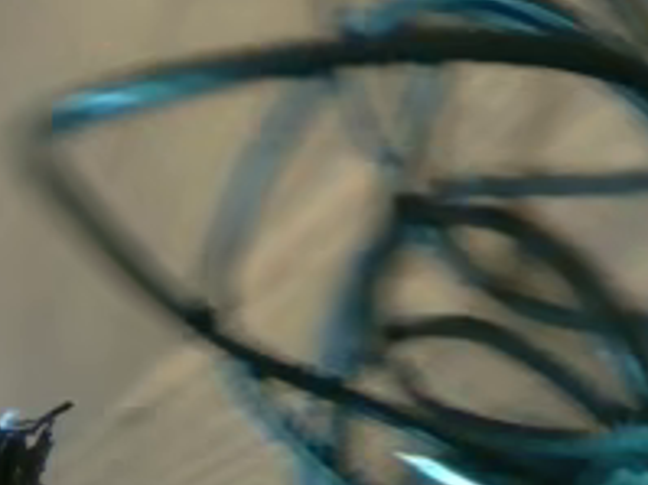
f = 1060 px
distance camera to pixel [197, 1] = 0.33 m
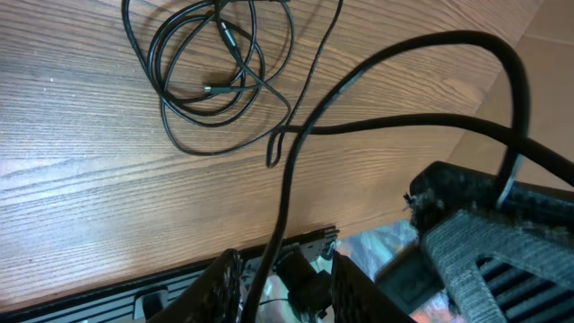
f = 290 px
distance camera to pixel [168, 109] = 0.32 m
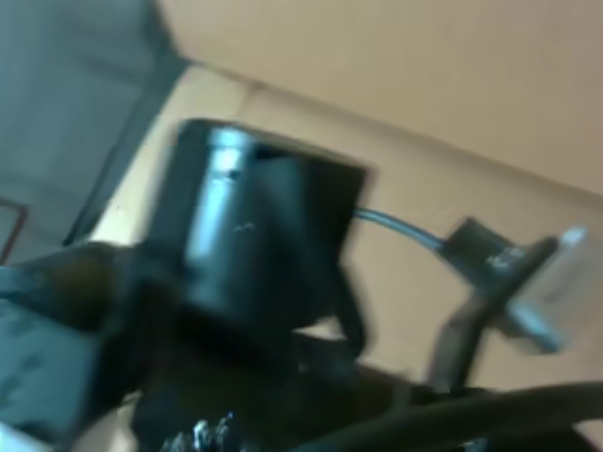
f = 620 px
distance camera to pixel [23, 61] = 3.38 m
